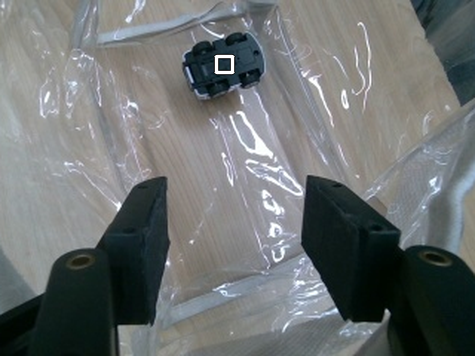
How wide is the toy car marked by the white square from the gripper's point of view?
Best guess: 42 millimeters.

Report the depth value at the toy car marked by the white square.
The toy car marked by the white square sits about 251 millimeters away.

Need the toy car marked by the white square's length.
Somewhere around 65 millimeters.

